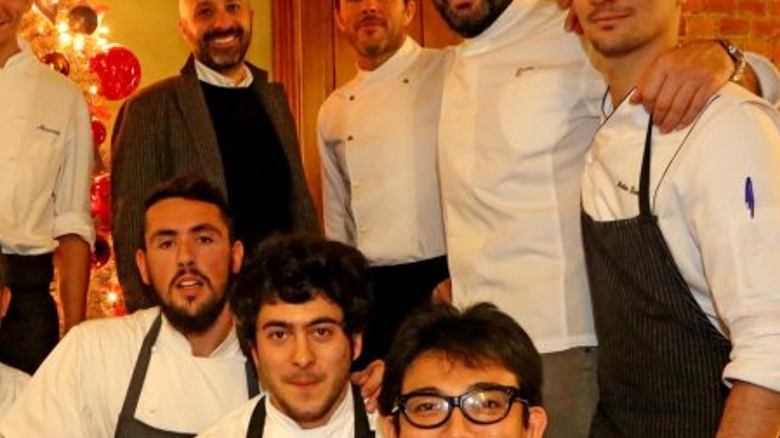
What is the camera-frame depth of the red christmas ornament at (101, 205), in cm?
462.1
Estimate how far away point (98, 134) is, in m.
4.793
